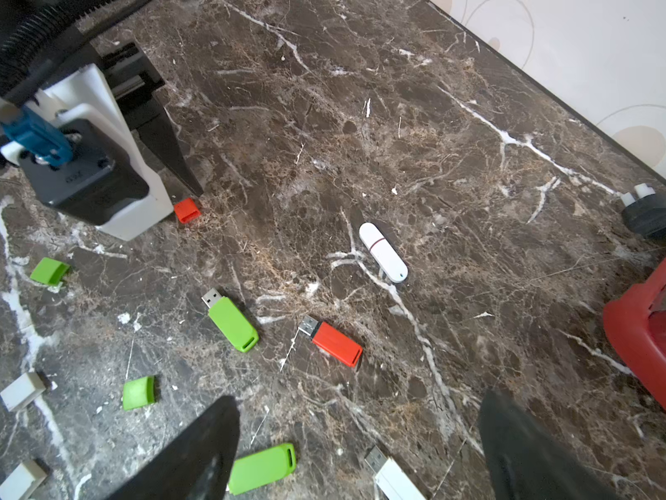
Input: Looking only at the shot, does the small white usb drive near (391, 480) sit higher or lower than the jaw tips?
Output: Lower
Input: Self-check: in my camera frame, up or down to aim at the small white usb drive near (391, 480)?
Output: down
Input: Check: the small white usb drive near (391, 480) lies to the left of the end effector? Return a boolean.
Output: False
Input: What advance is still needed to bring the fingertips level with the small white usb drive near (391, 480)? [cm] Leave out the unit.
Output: 4.4
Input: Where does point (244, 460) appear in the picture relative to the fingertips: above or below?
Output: Below
